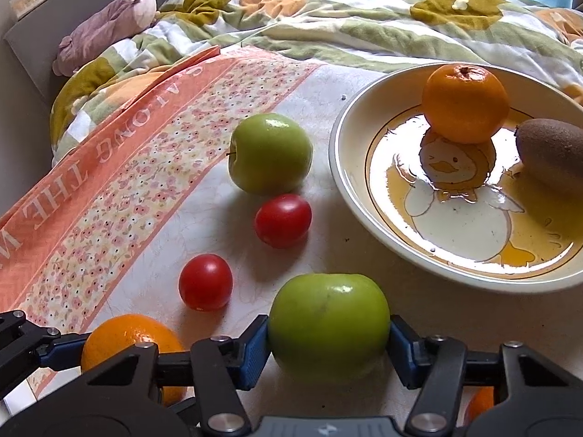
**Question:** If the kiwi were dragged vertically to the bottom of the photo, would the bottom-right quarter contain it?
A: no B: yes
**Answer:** B: yes

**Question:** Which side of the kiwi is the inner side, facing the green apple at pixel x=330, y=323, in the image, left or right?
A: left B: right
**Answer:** A: left

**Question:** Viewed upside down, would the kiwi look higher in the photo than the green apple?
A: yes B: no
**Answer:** B: no

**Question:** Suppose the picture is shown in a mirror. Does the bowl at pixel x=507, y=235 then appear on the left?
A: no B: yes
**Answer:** B: yes

